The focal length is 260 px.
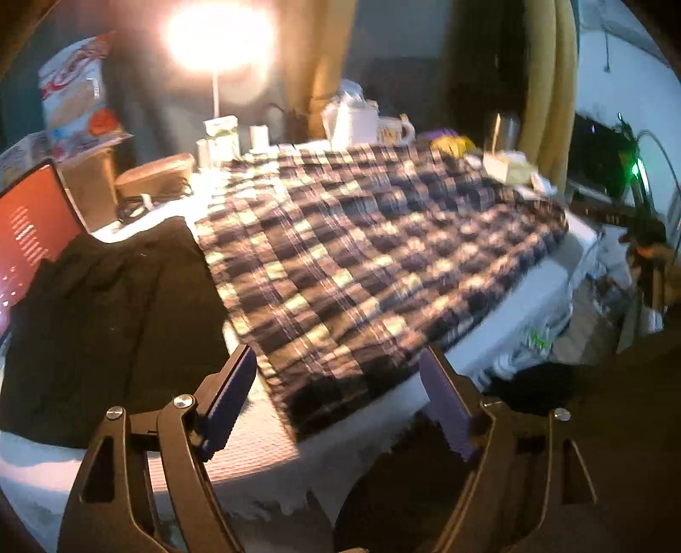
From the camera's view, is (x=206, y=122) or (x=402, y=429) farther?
(x=206, y=122)

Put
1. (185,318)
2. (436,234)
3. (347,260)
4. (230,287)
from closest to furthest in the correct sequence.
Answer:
(185,318), (230,287), (347,260), (436,234)

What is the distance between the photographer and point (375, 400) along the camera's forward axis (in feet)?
0.48

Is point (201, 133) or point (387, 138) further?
point (387, 138)

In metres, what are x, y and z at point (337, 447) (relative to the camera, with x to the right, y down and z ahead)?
(-0.001, 0.094, 0.125)

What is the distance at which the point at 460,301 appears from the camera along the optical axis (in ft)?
0.66

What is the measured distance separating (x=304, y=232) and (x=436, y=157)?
363 millimetres

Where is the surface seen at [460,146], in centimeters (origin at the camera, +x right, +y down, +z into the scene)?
(28.8, -32.0, 51.0)

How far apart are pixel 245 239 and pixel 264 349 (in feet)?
0.41

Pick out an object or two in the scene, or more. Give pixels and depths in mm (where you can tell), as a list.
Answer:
- white cloth (256,451): 116 mm
- black garment (98,323)
- lit laptop screen (30,238)
- plaid pants (362,260): 238 mm

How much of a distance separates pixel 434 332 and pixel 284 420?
0.398 feet

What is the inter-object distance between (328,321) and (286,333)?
0.103 feet

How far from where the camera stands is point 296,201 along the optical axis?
29.8 cm

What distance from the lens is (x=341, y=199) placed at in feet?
0.97

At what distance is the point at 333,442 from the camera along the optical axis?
12.6cm

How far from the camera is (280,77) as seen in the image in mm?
405

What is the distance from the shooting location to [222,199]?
0.35m

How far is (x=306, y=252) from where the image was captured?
0.24 metres
